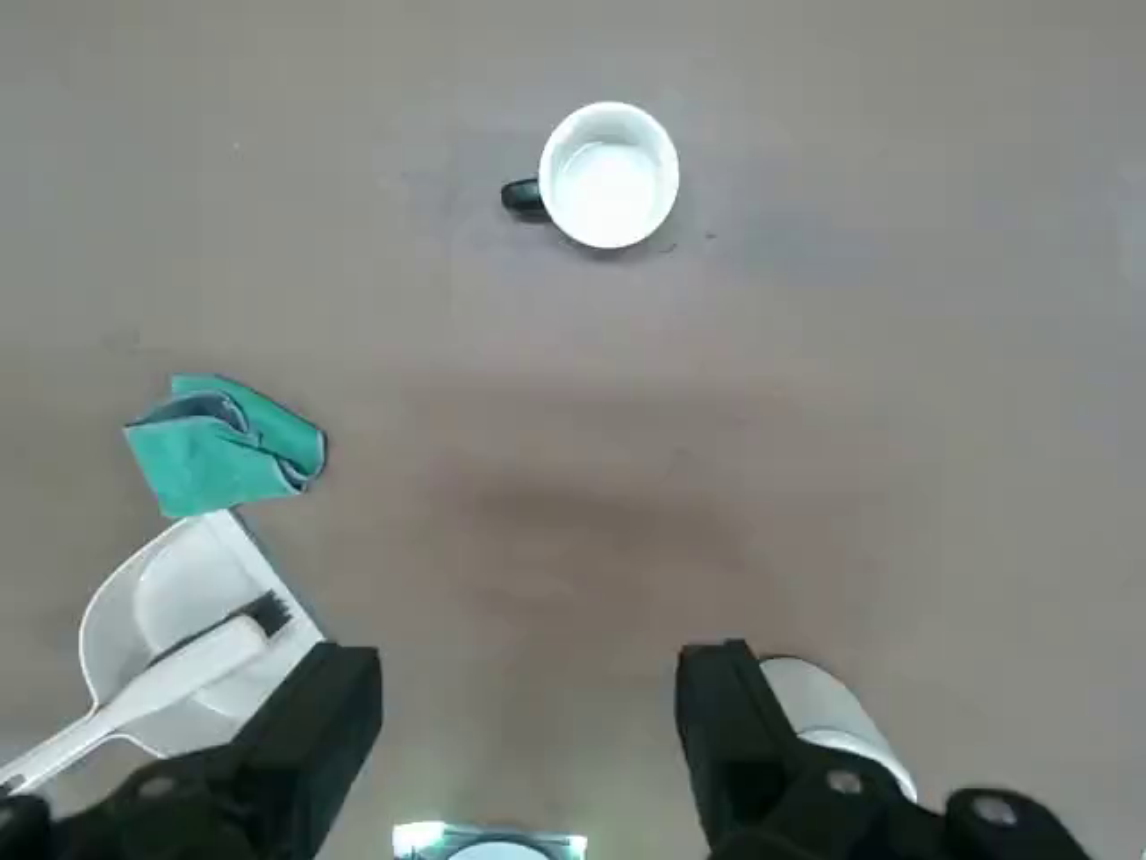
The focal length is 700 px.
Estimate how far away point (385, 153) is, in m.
0.547
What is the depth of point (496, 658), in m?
0.658
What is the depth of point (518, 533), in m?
0.626
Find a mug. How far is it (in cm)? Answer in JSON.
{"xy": [606, 183], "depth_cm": 54.3}
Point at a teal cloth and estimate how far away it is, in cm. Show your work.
Location: (221, 447)
Edges: (212, 377), (238, 501)
Span in the image = √((238 - 212)² + (501 - 377)²) = 127 px
Physical span ≈ 10.7 cm
Depth = focal length · physical span / span in the image = 700 · 10.7 / 127 = 59.0 cm
